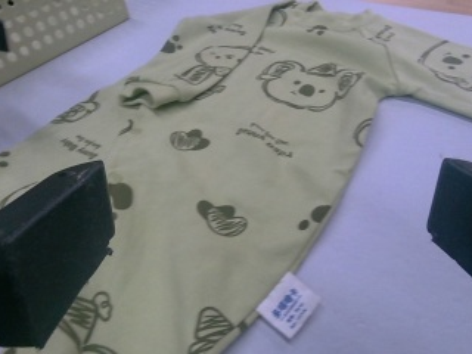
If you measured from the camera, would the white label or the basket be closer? white label
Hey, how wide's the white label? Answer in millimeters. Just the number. 21
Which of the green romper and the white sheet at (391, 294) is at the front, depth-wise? white sheet
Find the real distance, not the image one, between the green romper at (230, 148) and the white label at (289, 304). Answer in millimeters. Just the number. 121
